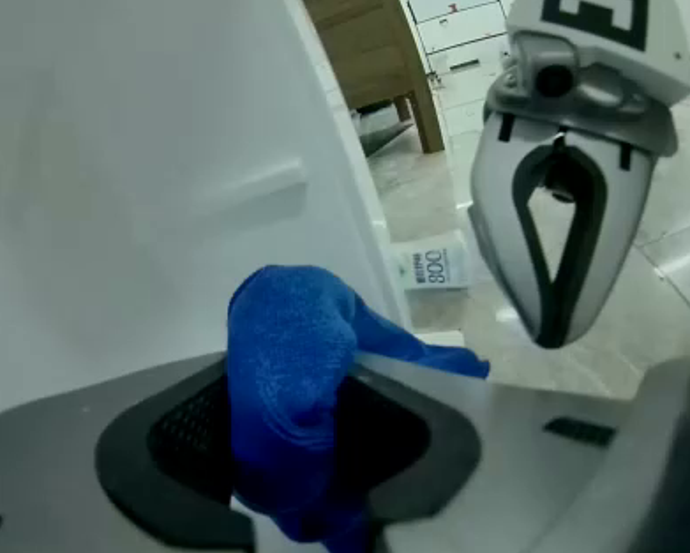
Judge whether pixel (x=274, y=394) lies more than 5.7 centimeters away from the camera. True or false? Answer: True
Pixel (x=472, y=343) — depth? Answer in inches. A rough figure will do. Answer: Maybe 10 inches.
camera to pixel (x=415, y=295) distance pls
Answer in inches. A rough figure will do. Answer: 13 inches.
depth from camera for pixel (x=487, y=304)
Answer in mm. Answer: About 284 millimeters from the camera.
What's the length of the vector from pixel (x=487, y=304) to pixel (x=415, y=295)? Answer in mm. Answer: Close to 79 millimeters.
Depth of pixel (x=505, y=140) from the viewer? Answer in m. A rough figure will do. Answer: About 0.12 meters.
